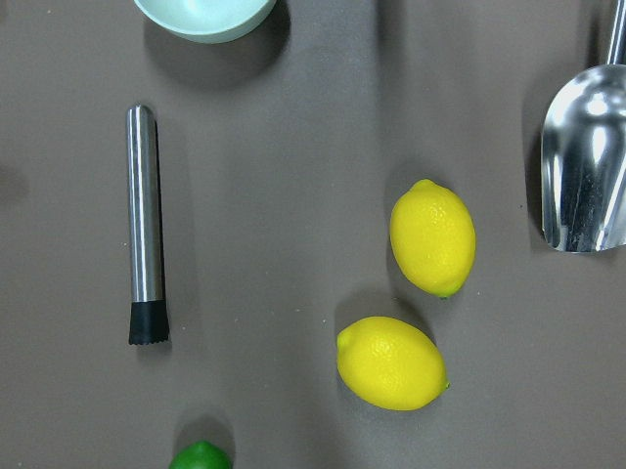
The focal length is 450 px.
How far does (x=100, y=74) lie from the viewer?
16.43 inches

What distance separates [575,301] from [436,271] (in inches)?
5.58

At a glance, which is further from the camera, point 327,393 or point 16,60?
point 16,60

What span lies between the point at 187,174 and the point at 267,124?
3.34 inches

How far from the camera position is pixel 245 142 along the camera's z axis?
40.5cm

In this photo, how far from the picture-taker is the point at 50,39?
0.422 metres

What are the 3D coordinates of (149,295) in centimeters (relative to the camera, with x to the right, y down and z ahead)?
(-13.8, 5.3, 38.0)

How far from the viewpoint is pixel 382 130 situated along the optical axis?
0.399 meters

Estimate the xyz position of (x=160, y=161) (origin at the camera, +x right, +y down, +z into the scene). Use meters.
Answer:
(-0.138, -0.065, 0.409)

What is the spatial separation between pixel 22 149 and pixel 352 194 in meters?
0.308

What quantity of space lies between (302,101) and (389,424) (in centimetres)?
29.1

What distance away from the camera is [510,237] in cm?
38.7

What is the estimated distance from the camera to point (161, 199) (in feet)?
1.334

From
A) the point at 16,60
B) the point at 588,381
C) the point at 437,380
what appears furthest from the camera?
the point at 16,60

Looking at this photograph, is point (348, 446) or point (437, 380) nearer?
point (437, 380)

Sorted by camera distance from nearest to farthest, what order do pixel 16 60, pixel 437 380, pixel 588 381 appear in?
pixel 437 380
pixel 588 381
pixel 16 60

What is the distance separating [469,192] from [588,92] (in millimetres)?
118

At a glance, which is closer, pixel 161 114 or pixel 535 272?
pixel 535 272

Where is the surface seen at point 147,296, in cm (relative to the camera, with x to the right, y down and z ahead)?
(-14.0, 5.3, 37.9)

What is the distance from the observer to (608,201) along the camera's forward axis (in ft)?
1.192

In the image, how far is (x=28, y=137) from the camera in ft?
1.370

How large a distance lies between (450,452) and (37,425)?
0.361m

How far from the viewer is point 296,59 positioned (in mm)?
407
